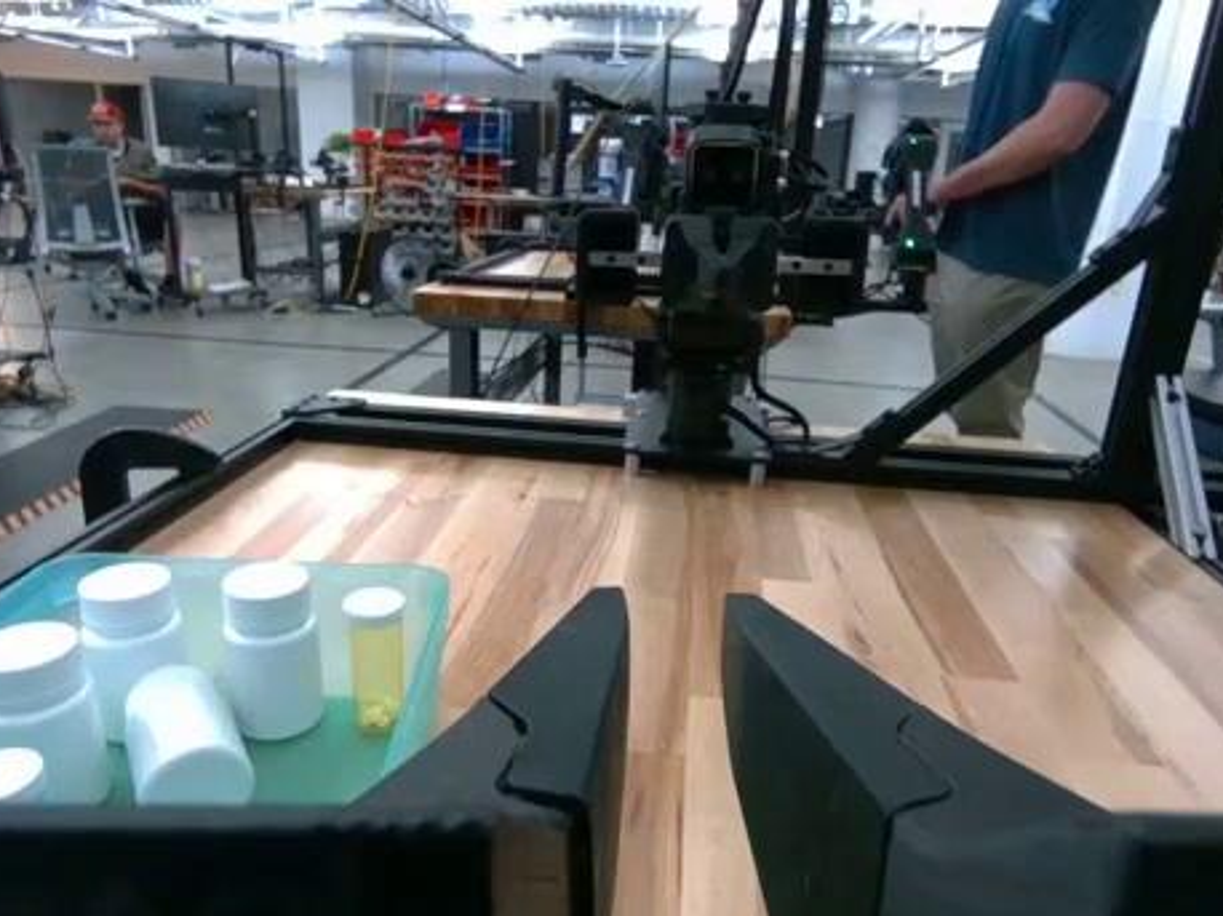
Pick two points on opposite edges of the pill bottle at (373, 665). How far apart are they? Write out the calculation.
Actual size ≈ 6.9 cm
Edge pixels: (373, 588), (373, 733)
Size in pixels = 733 - 588 = 145 px
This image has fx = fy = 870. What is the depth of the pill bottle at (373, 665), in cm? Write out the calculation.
Depth = focal length · actual size / size in pixels = 870 · 6.9 / 145 = 41.4 cm
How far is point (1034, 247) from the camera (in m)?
1.611
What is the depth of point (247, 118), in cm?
499.6
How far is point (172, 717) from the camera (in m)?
0.334
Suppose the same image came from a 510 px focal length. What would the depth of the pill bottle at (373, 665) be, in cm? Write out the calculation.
Depth = focal length · actual size / size in pixels = 510 · 6.9 / 145 = 24.3 cm
